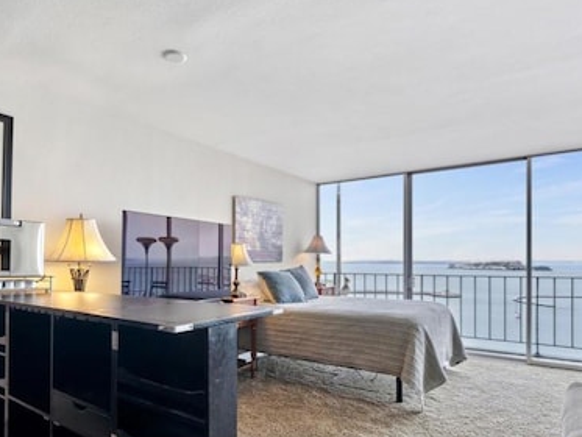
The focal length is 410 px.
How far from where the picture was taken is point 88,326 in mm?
1600

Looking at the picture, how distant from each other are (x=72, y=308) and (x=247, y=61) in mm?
1783

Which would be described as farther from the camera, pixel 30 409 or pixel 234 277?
pixel 234 277

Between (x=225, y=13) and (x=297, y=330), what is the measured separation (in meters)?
2.48

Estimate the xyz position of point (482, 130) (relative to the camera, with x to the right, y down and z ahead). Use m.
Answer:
(1.70, -0.76, 3.91)

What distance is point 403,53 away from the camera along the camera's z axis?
2.51 m

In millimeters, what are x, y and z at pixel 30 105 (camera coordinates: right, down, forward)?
(-1727, -731, 2706)

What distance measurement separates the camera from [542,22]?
2.22m

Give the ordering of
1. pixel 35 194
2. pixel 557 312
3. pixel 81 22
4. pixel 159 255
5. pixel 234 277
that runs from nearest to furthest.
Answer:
pixel 81 22 < pixel 35 194 < pixel 159 255 < pixel 234 277 < pixel 557 312

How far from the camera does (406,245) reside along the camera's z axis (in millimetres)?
5426

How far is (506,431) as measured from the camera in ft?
8.60

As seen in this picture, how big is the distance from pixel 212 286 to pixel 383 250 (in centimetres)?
272

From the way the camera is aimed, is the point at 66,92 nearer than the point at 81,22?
No

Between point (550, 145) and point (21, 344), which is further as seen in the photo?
point (550, 145)

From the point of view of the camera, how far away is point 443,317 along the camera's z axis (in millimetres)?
3718

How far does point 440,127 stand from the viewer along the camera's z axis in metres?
3.81

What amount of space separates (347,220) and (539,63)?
361 cm

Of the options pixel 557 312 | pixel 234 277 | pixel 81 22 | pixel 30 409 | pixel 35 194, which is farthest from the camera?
pixel 557 312

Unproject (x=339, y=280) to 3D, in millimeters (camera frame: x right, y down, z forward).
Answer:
(706, 956, 6147)

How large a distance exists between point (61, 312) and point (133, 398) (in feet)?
1.23

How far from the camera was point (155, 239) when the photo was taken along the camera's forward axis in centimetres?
347

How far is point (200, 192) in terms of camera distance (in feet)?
13.4

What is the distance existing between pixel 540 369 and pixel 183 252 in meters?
3.81
